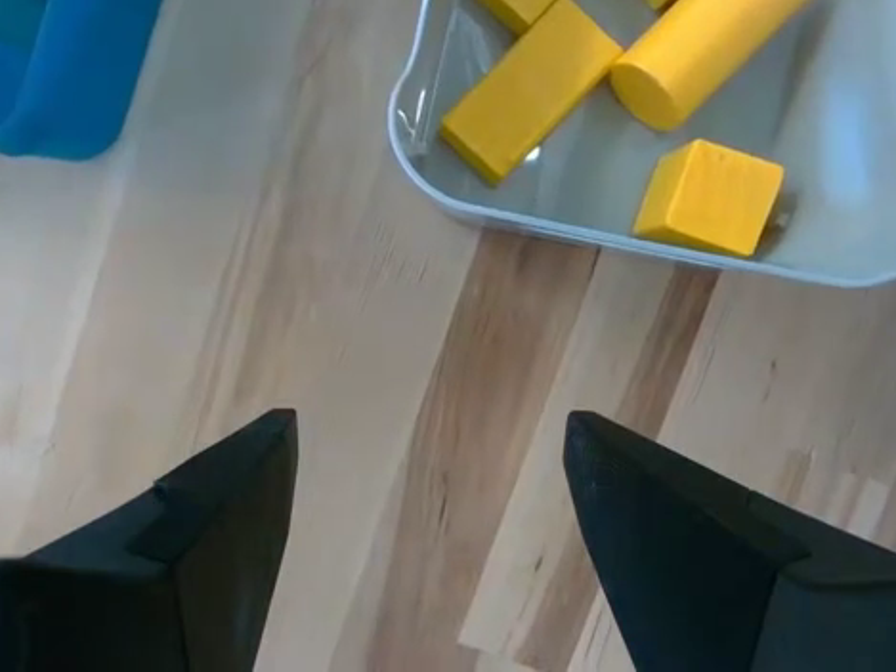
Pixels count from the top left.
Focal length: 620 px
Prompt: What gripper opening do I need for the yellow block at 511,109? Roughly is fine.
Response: In reality, the yellow block at 511,109 is 3 cm wide.

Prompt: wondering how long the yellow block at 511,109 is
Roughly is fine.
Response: Physically, the yellow block at 511,109 is about 6 cm in length.

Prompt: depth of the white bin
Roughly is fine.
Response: From where the picture was taken, the white bin is about 19 cm away.

